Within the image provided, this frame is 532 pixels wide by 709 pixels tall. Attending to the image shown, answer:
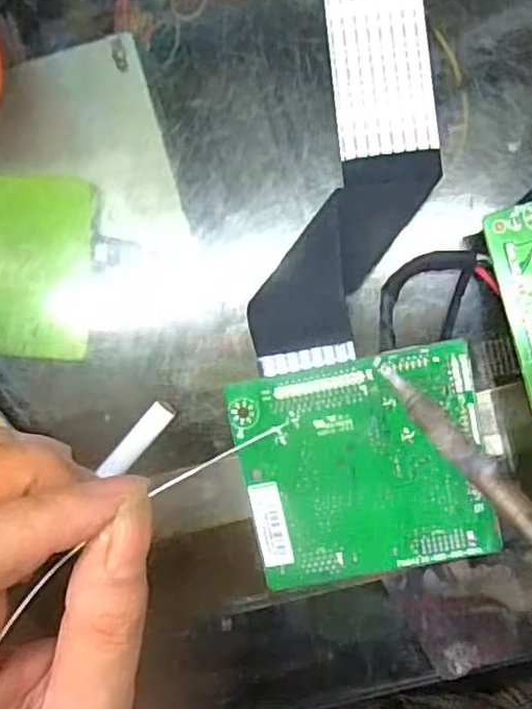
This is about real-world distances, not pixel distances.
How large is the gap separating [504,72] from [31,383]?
0.195 meters

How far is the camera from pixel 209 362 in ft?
0.811

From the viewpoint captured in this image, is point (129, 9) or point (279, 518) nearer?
point (279, 518)

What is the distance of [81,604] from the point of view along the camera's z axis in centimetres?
18.5

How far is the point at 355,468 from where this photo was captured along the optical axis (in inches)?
8.64

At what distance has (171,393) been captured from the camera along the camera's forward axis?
0.811 feet

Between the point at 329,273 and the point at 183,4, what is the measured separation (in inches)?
6.57

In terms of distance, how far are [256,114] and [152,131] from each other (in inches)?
2.28

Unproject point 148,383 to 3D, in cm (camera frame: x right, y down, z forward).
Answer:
(-4.1, 1.1, 24.9)

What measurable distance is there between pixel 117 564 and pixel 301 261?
10.4cm

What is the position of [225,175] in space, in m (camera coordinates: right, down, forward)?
(-0.013, -0.061, 0.246)

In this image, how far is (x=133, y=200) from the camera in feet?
0.917

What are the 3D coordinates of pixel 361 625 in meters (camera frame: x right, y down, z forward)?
(0.053, 0.151, 0.371)

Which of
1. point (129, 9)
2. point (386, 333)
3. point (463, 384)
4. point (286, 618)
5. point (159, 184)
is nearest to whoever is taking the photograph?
point (463, 384)

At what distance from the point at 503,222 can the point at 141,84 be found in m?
0.155

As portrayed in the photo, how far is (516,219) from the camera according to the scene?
0.208 m

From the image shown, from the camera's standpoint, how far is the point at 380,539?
221mm

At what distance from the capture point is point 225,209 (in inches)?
9.77

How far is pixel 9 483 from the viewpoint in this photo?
0.183m

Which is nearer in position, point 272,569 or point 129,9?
point 272,569

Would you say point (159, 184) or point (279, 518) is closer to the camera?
point (279, 518)

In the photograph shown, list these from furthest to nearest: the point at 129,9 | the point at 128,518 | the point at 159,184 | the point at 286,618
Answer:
the point at 286,618 > the point at 129,9 > the point at 159,184 > the point at 128,518

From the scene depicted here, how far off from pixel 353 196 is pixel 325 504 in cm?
9.9
